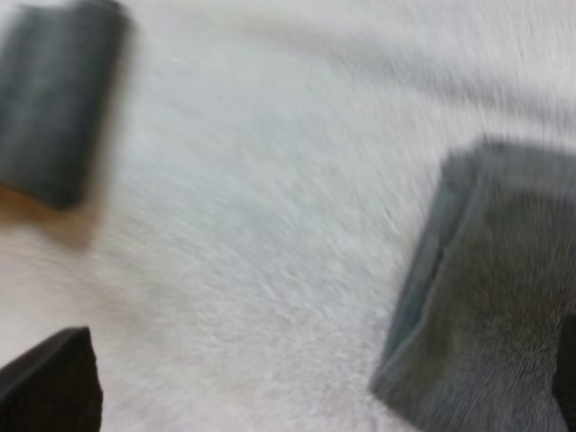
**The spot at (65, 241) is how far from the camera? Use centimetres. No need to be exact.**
43

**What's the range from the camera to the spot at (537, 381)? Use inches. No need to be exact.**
10

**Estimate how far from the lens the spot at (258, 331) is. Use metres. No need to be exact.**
0.34

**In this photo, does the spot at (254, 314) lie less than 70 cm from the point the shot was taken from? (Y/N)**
Y

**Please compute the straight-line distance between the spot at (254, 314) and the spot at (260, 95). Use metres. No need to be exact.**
0.14

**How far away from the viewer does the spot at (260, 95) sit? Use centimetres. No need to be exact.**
36

